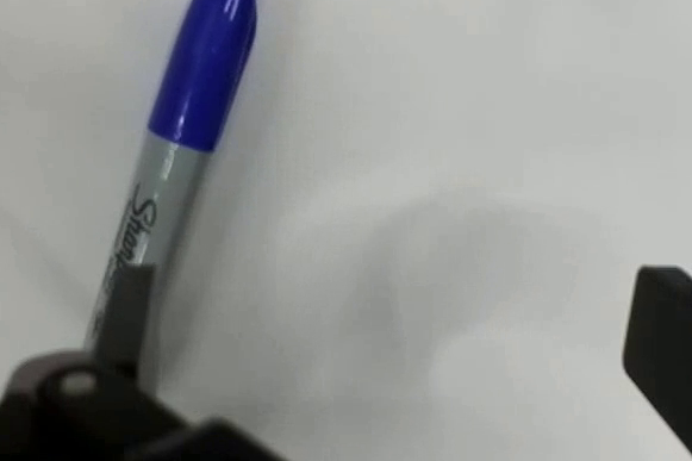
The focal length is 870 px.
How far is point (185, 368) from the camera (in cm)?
26.2
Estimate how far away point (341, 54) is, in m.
0.246
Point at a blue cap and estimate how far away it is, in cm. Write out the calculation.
Position in the image: (211, 51)
Opposite edges: (177, 41), (244, 65)
Apparent size = √((244 − 177)² + (65 − 41)²) = 71 px
Real size ≈ 1.8 cm
Distance from the camera = focal length × real size ÷ apparent size = 870 × 1.8 ÷ 71 = 22.1 cm
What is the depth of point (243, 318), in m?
0.260
